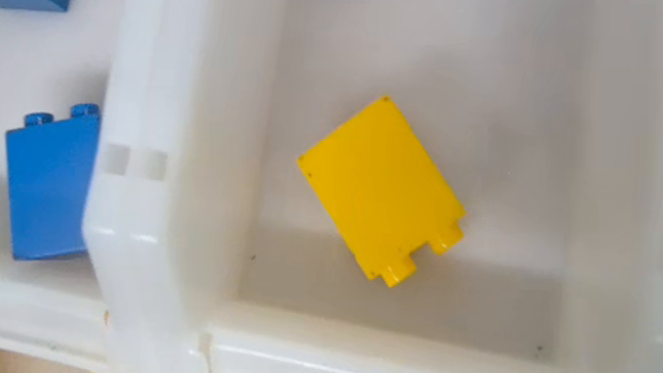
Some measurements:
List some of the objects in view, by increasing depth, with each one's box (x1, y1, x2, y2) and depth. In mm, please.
- yellow toy brick: [298, 97, 466, 287], 192 mm
- blue toy brick: [6, 103, 100, 260], 213 mm

